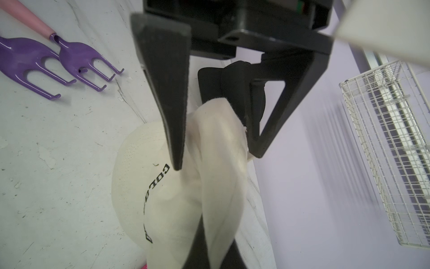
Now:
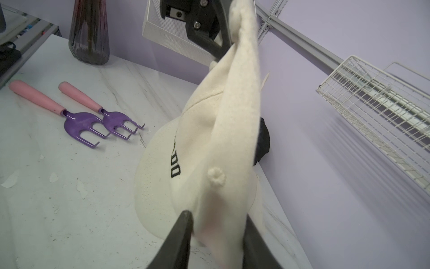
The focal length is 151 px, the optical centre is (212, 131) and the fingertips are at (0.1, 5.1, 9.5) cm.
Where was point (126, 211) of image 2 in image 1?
[107, 180]
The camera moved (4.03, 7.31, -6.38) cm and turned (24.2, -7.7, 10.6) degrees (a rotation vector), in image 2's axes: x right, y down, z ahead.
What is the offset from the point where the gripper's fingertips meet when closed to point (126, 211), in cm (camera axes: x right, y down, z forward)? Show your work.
In image 1: (107, 180)
Lens distortion: small
Corrected for the turn = (107, 180) rotated by (-24.2, 7.7, -10.6) degrees = (128, 281)
Parallax in y = 281 − 211 = 70 px
Pixels from centre = 281 − 131 = 150 px
Depth = (focal length × move down − pixels from centre × move ahead) ÷ parallax = (151 × 7.31 − 150 × (-6.38)) ÷ 70 = (1103.81 − (-957)) ÷ 70 = 2060.81 ÷ 70 = 29.4 cm
Right of the camera ≈ -16.8 cm
Down from the camera ≈ 14.7 cm
Offset = (right, down, depth) − fingertips = (-16.8, 14.7, 29.4) − (0.1, 5.1, 9.5) = (-16.9, 9.6, 19.9) cm
Would closing now pinch that exact spot? no
